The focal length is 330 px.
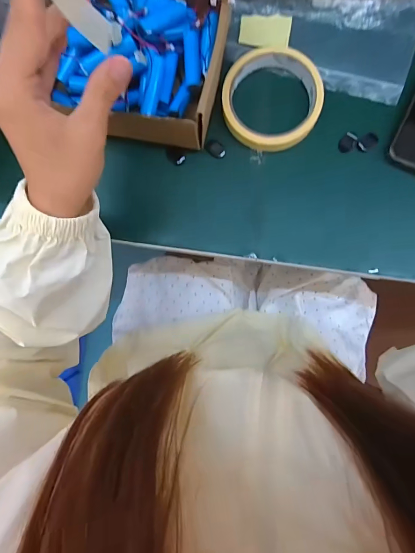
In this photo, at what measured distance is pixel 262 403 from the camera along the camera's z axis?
256 mm

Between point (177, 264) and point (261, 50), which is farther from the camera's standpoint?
point (177, 264)

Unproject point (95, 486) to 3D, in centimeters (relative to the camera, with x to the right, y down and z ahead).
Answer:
(-5.2, 9.7, 15.6)

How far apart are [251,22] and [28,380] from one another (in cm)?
41.0

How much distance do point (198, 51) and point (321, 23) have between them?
134mm

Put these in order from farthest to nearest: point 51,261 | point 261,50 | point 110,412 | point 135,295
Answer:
1. point 135,295
2. point 261,50
3. point 51,261
4. point 110,412

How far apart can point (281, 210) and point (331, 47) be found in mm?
167

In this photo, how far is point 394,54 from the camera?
0.319 m

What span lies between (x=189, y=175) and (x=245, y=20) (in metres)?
0.162

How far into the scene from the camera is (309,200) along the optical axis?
0.329m

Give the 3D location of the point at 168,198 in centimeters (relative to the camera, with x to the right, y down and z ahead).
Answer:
(-4.2, -8.4, 35.3)

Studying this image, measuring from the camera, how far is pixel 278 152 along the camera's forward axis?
1.058ft

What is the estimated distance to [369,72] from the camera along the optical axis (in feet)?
1.047

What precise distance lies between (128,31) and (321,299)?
363mm

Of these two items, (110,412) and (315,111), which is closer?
(110,412)

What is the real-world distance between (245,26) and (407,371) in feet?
1.120

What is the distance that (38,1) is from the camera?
0.564 ft

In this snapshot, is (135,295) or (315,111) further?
(135,295)

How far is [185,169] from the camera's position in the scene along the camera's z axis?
1.102ft

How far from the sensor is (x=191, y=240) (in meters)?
0.362

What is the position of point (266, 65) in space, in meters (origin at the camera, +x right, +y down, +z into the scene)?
(0.058, -0.206, 0.320)

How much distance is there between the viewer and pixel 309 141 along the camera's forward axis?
12.72 inches

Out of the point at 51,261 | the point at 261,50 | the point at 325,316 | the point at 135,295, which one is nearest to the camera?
the point at 51,261
